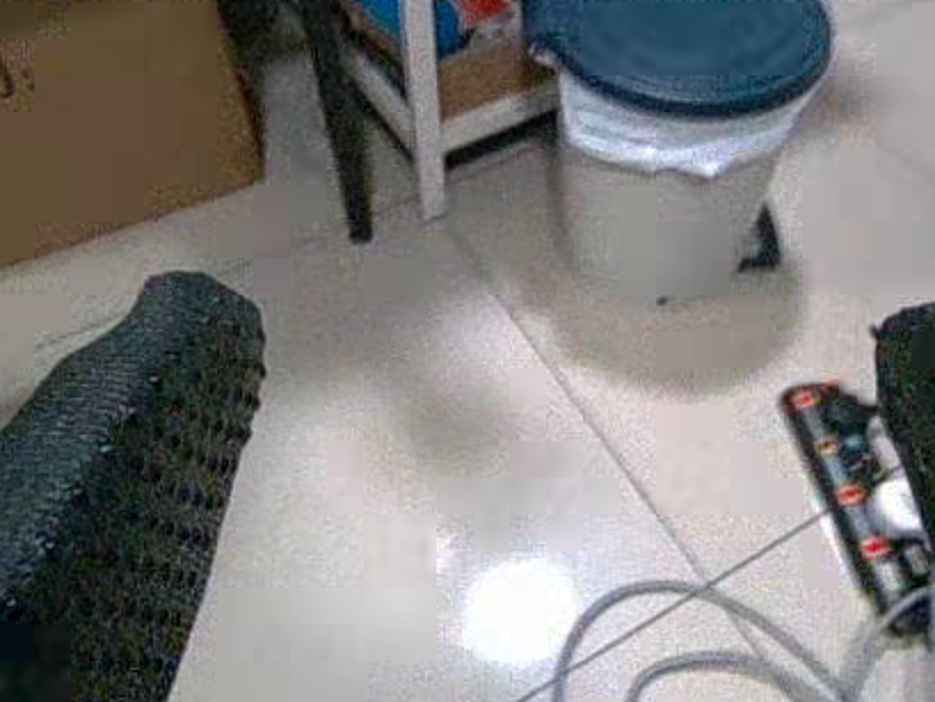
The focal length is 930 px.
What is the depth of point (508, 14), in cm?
105.0
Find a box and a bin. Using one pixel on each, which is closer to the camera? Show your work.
Box: at (10, 85), depth ≈ 88.7 cm
Bin: at (684, 51), depth ≈ 76.7 cm
Compare the depths: 76.7 < 88.7
Closer: bin
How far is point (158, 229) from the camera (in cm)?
107.5
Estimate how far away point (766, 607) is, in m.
0.787
